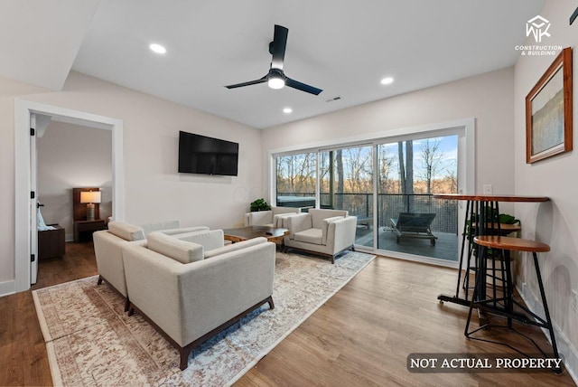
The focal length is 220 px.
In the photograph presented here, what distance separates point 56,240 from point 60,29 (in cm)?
353

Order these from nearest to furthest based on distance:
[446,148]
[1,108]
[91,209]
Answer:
[1,108] → [446,148] → [91,209]

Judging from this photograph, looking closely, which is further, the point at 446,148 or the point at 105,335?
the point at 446,148

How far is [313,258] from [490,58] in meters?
3.53

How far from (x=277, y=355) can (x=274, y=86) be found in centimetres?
246

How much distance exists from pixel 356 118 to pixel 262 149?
8.17 ft

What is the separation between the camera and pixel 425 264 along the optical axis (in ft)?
11.3

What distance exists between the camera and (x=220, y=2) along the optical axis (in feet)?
6.07

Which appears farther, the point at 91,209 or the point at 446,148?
the point at 91,209

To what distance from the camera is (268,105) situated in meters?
4.10

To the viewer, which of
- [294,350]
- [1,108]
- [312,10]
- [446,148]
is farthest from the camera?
[446,148]

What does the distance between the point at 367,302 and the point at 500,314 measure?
1.05 m

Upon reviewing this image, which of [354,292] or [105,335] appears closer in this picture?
[105,335]

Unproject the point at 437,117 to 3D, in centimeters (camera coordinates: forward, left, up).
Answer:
(334, -224, 114)

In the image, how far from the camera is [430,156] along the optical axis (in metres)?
3.54

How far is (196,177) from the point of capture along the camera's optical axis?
14.2 ft

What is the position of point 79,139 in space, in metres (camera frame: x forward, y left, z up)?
(5.41, 5.12, 1.31)

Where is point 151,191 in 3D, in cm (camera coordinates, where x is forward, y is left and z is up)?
(366, 227, 4)

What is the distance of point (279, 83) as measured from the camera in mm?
2371

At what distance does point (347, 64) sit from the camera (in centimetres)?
279

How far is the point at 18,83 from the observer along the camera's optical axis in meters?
2.55

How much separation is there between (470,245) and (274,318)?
6.73ft

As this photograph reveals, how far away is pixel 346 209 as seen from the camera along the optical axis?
4469 millimetres
